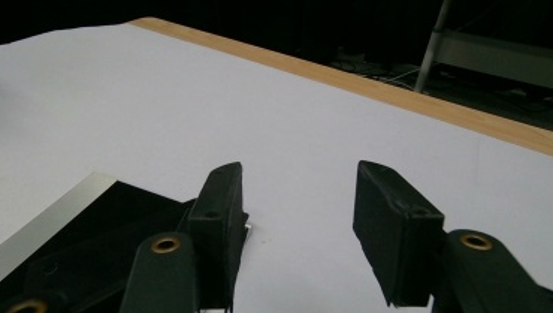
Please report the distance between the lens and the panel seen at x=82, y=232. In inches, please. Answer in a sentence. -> From where the picture was taken, the panel seen at x=82, y=232 is about 9.4 in away.
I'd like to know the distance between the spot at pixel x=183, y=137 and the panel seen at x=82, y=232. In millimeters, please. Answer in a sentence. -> A string stretched from the spot at pixel x=183, y=137 to the panel seen at x=82, y=232 would measure 137 mm.
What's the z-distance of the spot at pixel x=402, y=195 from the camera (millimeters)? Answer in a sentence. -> From where the picture was taken, the spot at pixel x=402, y=195 is about 78 mm away.
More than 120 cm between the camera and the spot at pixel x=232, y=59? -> no
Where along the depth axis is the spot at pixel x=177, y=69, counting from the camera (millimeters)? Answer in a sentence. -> The depth of the spot at pixel x=177, y=69 is 472 mm.
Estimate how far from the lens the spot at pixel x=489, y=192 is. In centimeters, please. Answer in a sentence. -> From the lens, the spot at pixel x=489, y=192 is about 29.2 cm away.
